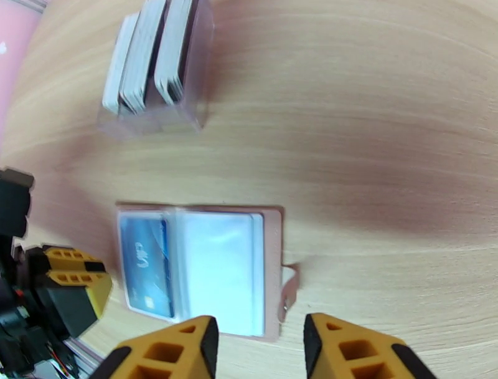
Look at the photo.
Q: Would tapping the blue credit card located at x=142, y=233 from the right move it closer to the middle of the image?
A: no
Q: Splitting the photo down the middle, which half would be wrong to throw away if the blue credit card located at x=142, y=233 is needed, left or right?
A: left
